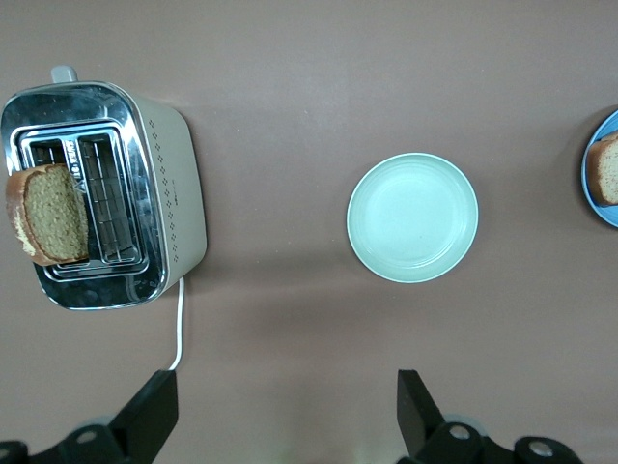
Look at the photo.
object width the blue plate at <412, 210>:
7.8 in
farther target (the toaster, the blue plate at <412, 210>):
the blue plate
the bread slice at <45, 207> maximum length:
4.0 in
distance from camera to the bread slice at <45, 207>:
15.1 in
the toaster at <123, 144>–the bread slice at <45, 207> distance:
4.0 in
